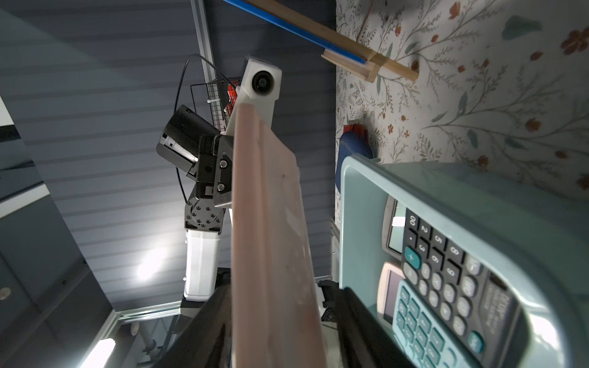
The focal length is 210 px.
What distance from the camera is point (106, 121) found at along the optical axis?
613mm

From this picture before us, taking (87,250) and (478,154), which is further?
(87,250)

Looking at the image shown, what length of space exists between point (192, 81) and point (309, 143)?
40.1 cm

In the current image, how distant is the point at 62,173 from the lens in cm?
64.7

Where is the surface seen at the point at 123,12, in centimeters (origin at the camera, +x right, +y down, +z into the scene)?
(-41.8, -40.5, 53.3)

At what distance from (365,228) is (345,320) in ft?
0.746

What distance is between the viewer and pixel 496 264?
0.096 meters

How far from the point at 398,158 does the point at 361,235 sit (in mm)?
171

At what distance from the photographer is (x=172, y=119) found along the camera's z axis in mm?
251

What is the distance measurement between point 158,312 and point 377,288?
3.078 ft

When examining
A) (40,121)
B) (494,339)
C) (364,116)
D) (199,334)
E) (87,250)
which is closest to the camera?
(199,334)

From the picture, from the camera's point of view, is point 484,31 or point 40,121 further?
point 40,121

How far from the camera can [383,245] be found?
29.3 cm

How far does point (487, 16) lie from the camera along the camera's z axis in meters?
0.211

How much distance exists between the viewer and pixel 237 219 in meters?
0.078

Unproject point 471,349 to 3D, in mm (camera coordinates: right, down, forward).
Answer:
(165, 139, 182)

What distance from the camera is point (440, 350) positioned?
0.710 ft
